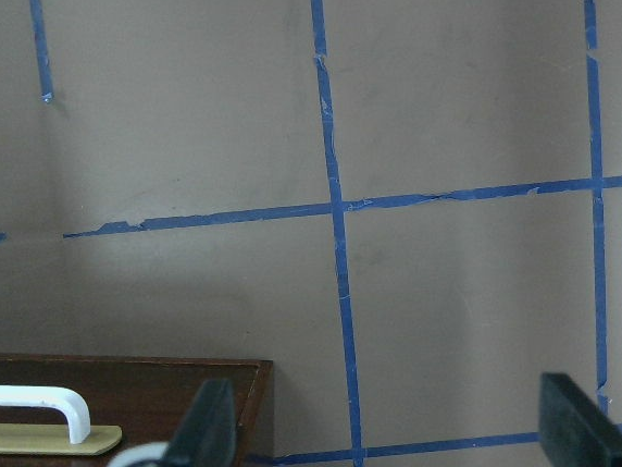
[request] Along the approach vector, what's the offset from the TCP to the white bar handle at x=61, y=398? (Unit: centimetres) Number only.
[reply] 14.2
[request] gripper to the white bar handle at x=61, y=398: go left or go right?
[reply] left
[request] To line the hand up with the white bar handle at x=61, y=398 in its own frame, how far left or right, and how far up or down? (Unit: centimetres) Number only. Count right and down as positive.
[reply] [-18.6, 7.3]
